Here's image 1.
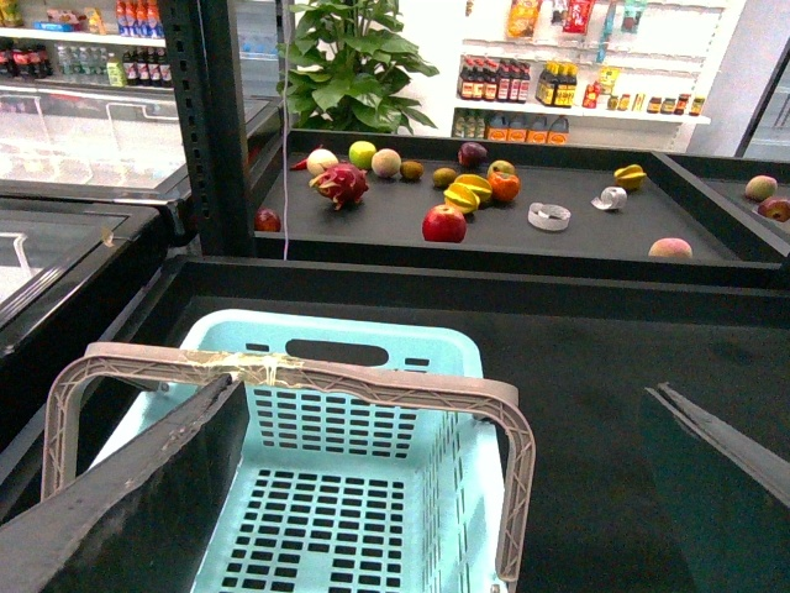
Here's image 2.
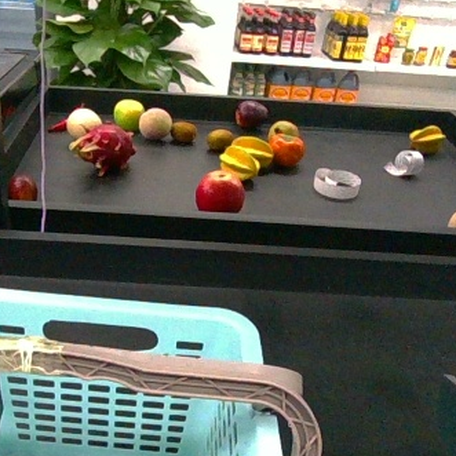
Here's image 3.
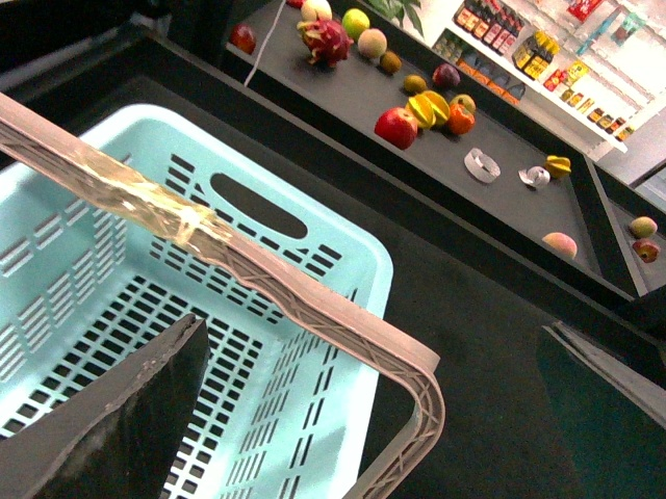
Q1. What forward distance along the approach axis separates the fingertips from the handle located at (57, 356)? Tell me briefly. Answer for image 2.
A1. Approx. 14 cm.

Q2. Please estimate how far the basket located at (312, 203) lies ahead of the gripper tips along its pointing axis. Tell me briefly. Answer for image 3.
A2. Approximately 30 cm.

